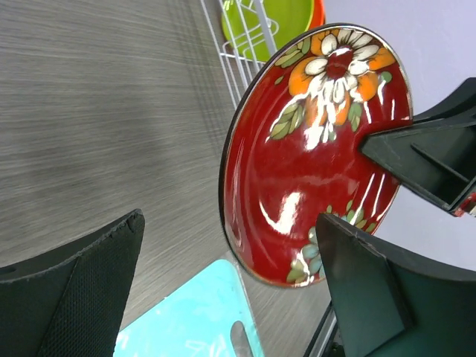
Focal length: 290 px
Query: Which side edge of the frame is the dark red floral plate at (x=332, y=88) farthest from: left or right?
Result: Left
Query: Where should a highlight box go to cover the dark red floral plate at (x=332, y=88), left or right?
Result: Right
